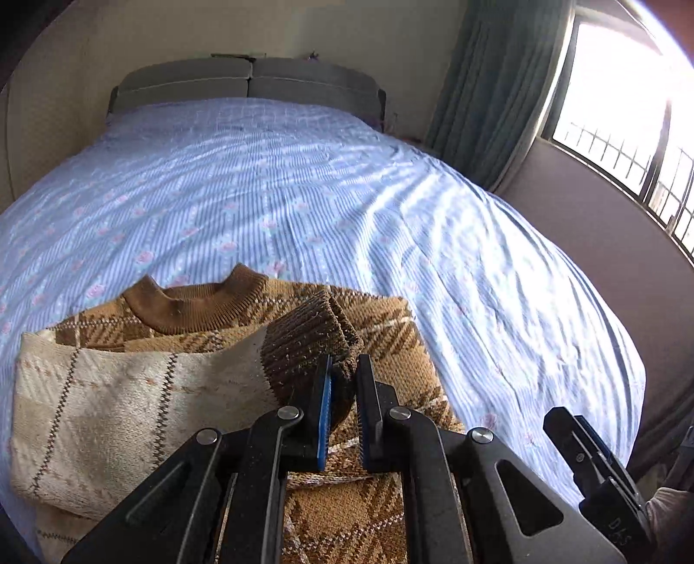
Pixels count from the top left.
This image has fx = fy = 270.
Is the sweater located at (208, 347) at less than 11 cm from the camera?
no

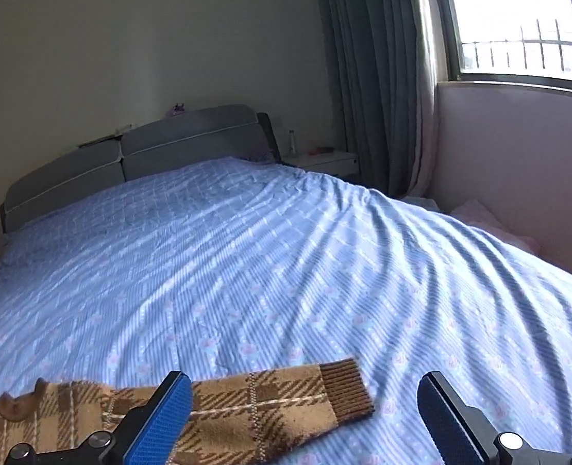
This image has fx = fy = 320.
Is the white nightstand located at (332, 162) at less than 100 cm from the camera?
no

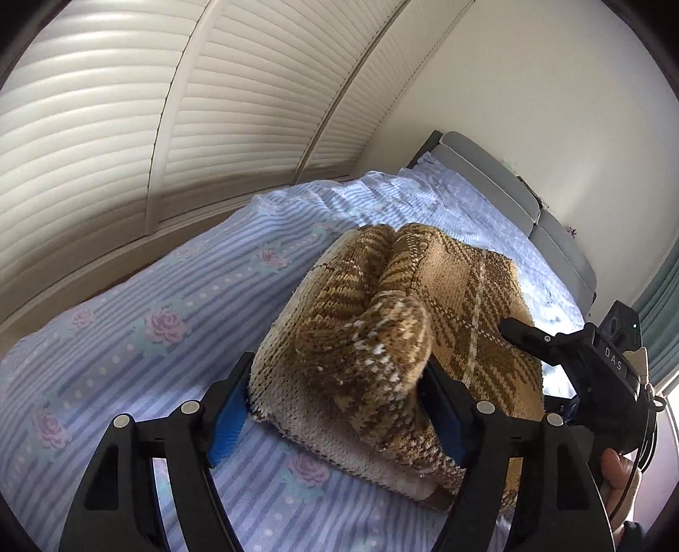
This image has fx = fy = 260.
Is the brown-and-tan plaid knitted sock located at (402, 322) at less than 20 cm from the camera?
yes

